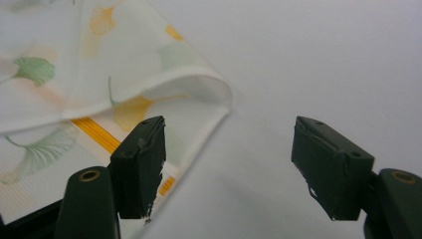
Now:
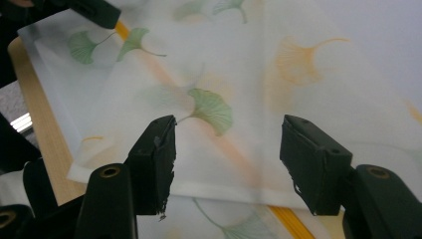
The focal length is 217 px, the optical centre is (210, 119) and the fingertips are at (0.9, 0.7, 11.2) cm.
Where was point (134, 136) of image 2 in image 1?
out of view
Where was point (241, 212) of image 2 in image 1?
[46, 131]
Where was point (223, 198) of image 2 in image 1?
[32, 126]
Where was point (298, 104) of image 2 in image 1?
[103, 48]
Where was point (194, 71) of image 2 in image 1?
[24, 46]
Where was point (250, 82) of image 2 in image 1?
[74, 45]
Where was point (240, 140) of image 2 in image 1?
[57, 85]
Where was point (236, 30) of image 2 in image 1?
[67, 11]
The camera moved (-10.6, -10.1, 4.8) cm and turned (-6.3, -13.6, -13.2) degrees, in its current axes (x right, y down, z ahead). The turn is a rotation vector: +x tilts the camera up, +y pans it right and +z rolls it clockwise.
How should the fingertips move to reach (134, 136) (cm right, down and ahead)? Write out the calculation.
Same point in image 1: out of view, so can't triangulate
Depth by eye ≈ 19.1 cm
Right of the camera = (x - centre x) × depth / focal length = (134 - 210) × 19.1 / 217 = -6.7 cm
Down from the camera = (y - centre y) × depth / focal length = (136 - 119) × 19.1 / 217 = 1.5 cm
From the fingertips = (right, down, depth) - fingertips = (-6.7, 1.5, 19.1) - (0.9, 0.7, 11.2) = (-7.6, 0.8, 7.9) cm
Between the fingers? no
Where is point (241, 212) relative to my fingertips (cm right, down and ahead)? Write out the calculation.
Same point in image 1: (46, 131)
Lens distortion: small
Without the rotation = (46, 131) rotated by (6.3, 13.6, 13.2) degrees = (118, 79)
Shift in y = 79 - 212 = -133 px
Pixels from centre = 79 - 119 = -40 px
Depth = (focal length × move down - pixels from centre × move ahead) / shift = (217 × (-10.1) - (-40) × 4.8) / (-133) = (-2191.7 - (-192)) / (-133) = -1999.7 / (-133) = 15.0 cm
Right of the camera = (x - centre x) × depth / focal length = (241 - 210) × 15.0 / 217 = 2.1 cm
Down from the camera = (y - centre y) × depth / focal length = (212 - 119) × 15.0 / 217 = 6.4 cm
From the fingertips = (right, down, depth) - fingertips = (2.1, 6.4, 15.0) - (0.9, 0.7, 11.2) = (1.2, 5.7, 3.8) cm
Between the fingers? no
